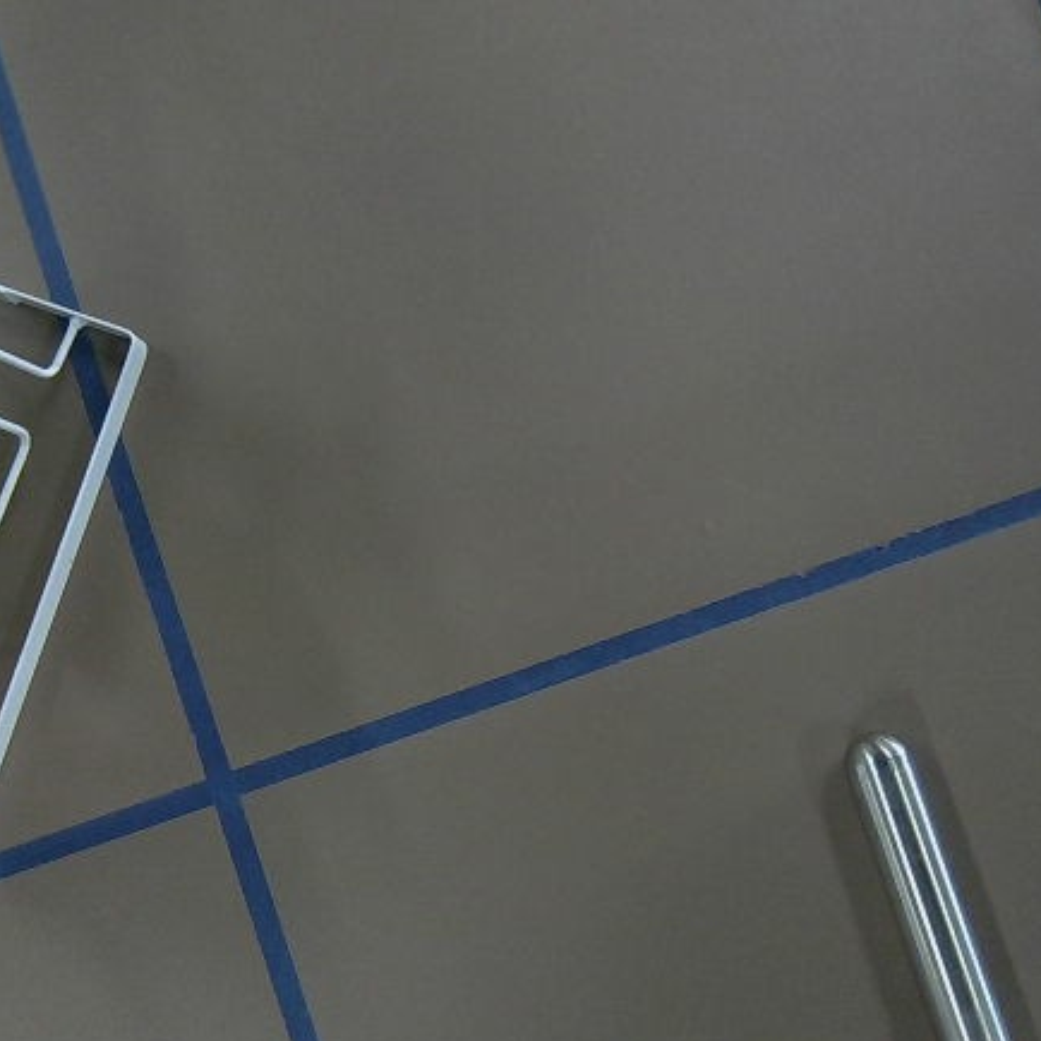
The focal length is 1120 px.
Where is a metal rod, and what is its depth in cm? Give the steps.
Pixel: (970, 1025)
Endpoints: (916, 958), (975, 938)
Apparent size = √((975 - 916)² + (958 - 938)²) = 62 px
Physical size ≈ 2.2 cm
Distance from the camera = focal length × physical size / apparent size = 1120 × 2.2 / 62 = 39.7 cm
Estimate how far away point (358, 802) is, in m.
0.422
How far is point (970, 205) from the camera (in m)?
0.431
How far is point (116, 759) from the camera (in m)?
0.425
